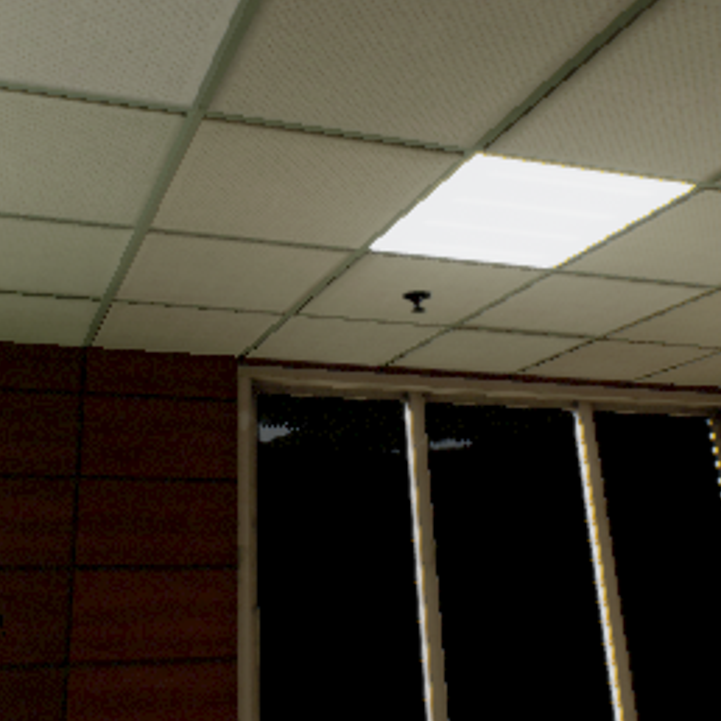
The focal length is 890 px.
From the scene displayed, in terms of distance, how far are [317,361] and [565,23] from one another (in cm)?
382

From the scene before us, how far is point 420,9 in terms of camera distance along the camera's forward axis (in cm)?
231

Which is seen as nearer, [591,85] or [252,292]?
[591,85]

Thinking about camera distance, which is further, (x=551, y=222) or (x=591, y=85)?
(x=551, y=222)

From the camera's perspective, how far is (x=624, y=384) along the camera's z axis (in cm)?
699

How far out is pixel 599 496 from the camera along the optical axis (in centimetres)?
680

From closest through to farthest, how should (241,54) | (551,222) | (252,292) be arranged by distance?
(241,54) → (551,222) → (252,292)

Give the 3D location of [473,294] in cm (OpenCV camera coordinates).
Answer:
(56, -37, 475)

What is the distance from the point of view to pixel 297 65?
8.30ft

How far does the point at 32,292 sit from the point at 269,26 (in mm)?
2531

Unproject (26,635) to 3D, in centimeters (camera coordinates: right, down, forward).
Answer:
(-186, 148, 494)

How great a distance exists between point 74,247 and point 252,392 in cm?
233

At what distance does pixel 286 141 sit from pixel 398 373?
11.2ft

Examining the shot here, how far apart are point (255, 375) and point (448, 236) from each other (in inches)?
88.9

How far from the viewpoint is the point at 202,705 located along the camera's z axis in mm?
5247

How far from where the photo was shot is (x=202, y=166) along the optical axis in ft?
10.2

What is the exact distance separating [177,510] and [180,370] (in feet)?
2.81

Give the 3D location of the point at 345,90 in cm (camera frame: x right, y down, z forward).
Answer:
(-6, -84, 269)

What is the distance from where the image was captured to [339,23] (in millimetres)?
2346

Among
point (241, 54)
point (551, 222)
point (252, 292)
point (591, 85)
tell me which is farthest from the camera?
point (252, 292)

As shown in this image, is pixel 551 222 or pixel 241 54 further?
pixel 551 222

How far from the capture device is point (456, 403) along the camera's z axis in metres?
6.58

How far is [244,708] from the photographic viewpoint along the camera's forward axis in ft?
17.4
